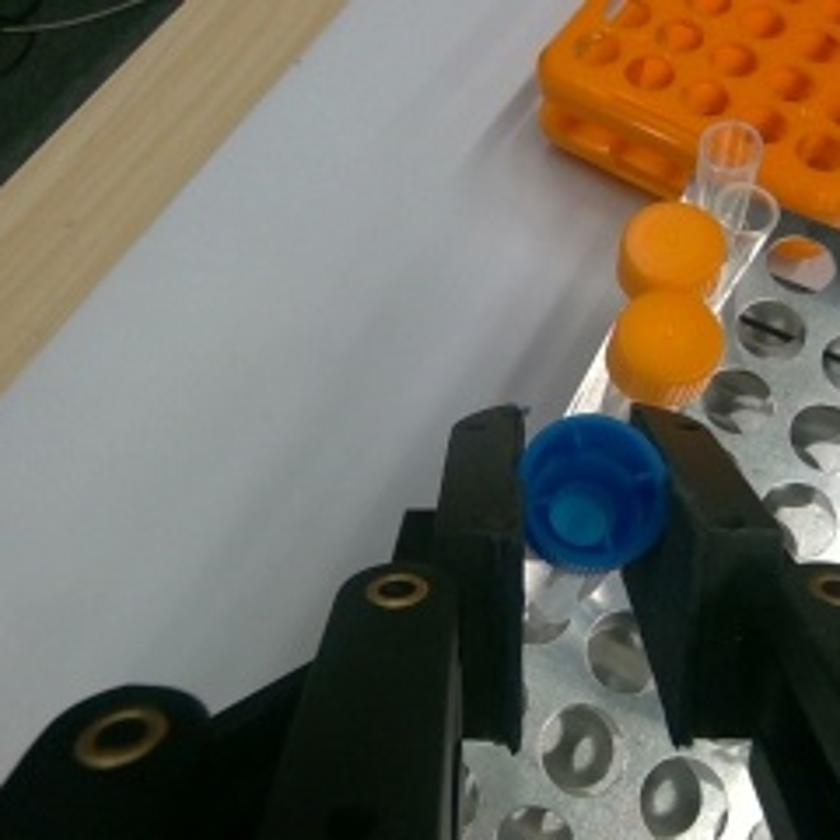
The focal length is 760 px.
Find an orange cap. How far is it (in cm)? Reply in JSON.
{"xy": [666, 341], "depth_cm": 14.2}
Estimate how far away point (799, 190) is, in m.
0.251
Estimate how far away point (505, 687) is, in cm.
7.9
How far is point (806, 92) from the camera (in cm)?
27.2
